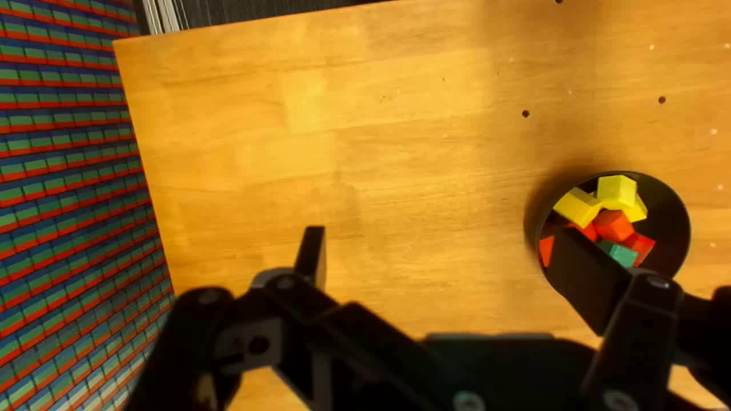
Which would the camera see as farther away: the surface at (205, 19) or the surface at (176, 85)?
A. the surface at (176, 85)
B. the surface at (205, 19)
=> B
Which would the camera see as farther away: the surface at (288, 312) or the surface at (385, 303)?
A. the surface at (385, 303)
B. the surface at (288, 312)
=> A
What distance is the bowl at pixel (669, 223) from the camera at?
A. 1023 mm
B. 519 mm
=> B
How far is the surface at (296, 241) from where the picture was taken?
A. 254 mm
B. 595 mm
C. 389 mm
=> B
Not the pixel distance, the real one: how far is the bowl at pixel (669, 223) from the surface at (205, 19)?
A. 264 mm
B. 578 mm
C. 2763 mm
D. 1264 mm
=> D
